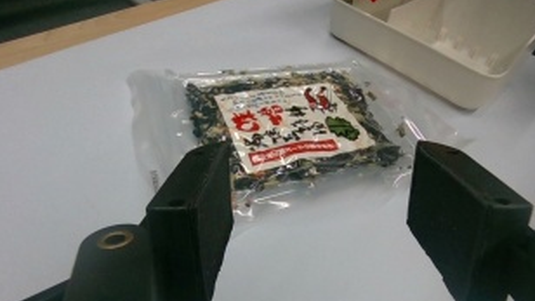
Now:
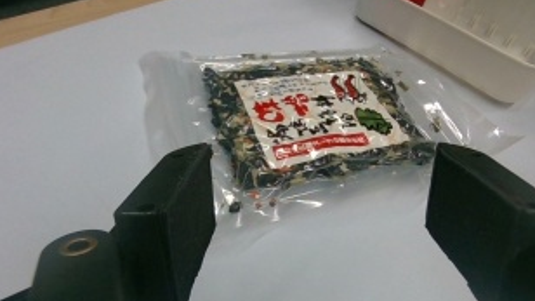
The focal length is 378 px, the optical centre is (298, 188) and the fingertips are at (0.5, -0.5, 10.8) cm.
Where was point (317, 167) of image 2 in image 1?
[289, 171]
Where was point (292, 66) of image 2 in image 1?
[268, 81]
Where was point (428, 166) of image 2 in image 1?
[392, 167]
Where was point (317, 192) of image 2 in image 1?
[288, 193]
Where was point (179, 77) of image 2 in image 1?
[164, 93]
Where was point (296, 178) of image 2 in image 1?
[269, 181]
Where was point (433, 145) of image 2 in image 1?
[397, 148]
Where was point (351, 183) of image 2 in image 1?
[321, 185]
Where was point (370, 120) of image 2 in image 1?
[340, 128]
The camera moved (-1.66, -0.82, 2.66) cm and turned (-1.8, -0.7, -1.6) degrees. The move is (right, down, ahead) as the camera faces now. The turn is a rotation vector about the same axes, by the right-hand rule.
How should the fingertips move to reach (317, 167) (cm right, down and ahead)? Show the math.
Match in image 1: (289, 171)
Lens distortion: small
Without the rotation = (289, 171) rotated by (1.8, 0.7, 1.6) degrees = (294, 159)
Disparity in x = 294 - 317 = -23 px
Pixels from centre = 294 - 298 = -4 px
Depth = (focal length × move right - pixels from centre × move ahead) / disparity = (378 × (-1.66) - (-4) × 2.66) / (-23) = (-627.48 - (-10.64)) / (-23) = -616.84 / (-23) = 26.8 cm
Right of the camera = (x - centre x) × depth / focal length = (317 - 298) × 26.8 / 378 = 1.3 cm
Down from the camera = (y - centre y) × depth / focal length = (167 - 188) × 26.8 / 378 = -1.5 cm
From the fingertips = (right, down, depth) - fingertips = (1.3, -1.5, 26.8) - (0.5, -0.5, 10.8) = (0.8, -1.0, 16.0) cm
Between the fingers? no
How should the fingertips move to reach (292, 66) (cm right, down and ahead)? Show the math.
Match in image 1: (268, 81)
Lens distortion: small, but there's too little parallax to triangulate reliably
Depth by eye ≈ 34.7 cm
Right of the camera = (x - centre x) × depth / focal length = (292 - 298) × 34.7 / 378 = -0.6 cm
Down from the camera = (y - centre y) × depth / focal length = (66 - 188) × 34.7 / 378 = -11.2 cm
From the fingertips = (right, down, depth) - fingertips = (-0.6, -11.2, 34.7) - (0.5, -0.5, 10.8) = (-1.1, -10.7, 23.9) cm
Between the fingers? no
